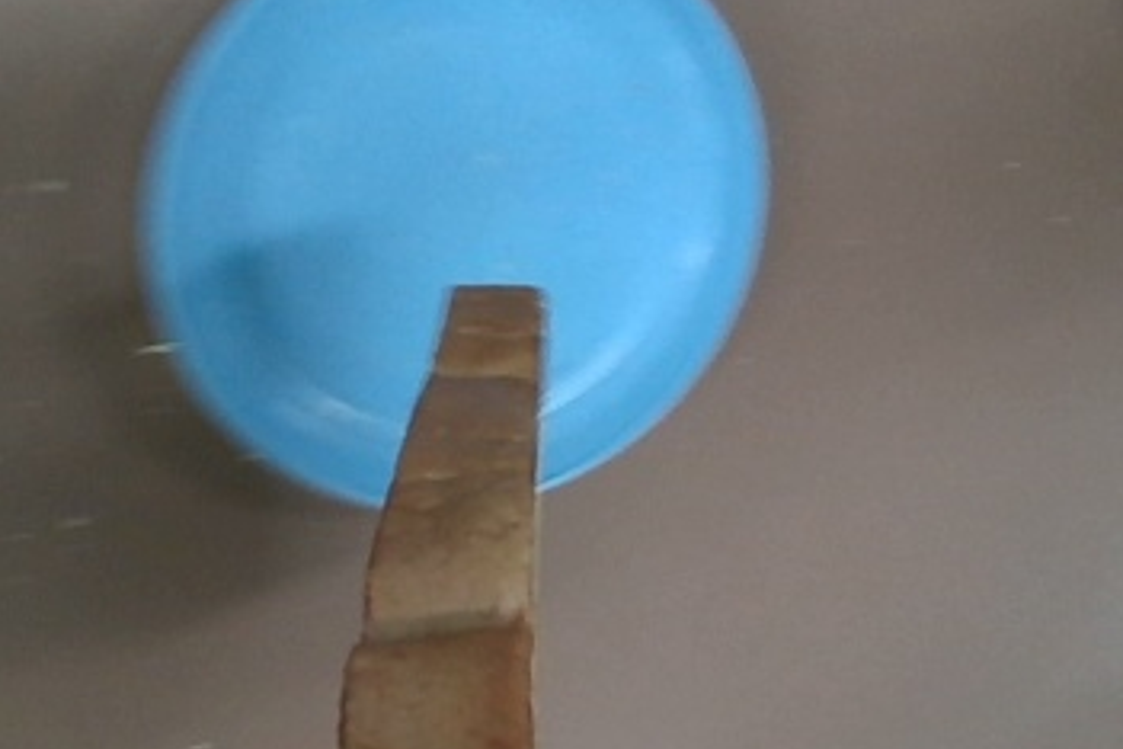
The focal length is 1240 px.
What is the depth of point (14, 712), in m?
0.434
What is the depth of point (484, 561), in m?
0.142
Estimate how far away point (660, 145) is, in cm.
42.0
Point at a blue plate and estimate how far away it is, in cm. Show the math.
Position in the image: (478, 88)
Opposite edges: (141, 230), (764, 161)
Span in the image = √((764 - 141)² + (230 - 161)²) = 627 px
Real span ≈ 20.6 cm
Depth = focal length · real span / span in the image = 1240 · 20.6 / 627 = 40.7 cm
